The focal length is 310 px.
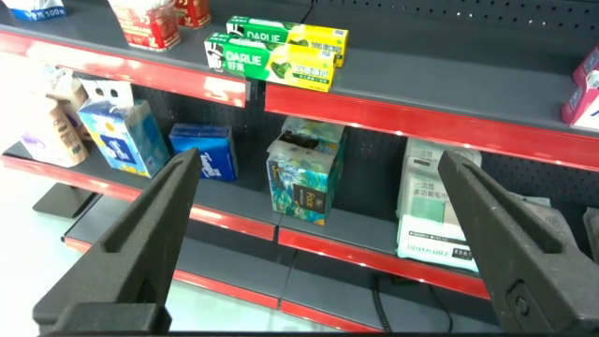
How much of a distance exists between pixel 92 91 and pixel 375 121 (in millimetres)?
639

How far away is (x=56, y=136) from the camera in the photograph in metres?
0.76

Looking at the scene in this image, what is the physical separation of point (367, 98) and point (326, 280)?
70.9 cm

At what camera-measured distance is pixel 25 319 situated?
102.2 cm

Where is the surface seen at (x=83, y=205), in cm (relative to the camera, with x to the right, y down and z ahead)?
(-86.6, 12.4, 124.6)

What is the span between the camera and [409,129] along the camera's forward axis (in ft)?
1.34

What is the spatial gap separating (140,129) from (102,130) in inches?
3.30

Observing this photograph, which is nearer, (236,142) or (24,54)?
(24,54)

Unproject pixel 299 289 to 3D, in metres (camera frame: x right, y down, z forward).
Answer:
(0.004, 0.356, 0.954)

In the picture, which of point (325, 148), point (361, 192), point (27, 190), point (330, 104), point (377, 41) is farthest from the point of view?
point (27, 190)

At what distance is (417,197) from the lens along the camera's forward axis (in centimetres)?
67.6

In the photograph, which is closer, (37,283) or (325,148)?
(325,148)

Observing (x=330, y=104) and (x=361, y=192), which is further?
(x=361, y=192)

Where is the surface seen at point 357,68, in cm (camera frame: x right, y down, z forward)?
(9.0, -15.8, 45.8)

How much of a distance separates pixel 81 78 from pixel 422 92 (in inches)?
27.06

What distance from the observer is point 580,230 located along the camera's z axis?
736 mm

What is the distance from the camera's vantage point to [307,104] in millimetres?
428

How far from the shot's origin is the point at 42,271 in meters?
1.11

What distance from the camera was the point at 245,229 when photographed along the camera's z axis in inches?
28.75

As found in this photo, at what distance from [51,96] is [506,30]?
100.5 centimetres

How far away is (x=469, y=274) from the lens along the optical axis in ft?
2.10

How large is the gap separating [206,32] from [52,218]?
116.9 cm

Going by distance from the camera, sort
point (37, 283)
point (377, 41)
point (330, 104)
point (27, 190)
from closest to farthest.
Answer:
point (330, 104), point (377, 41), point (37, 283), point (27, 190)
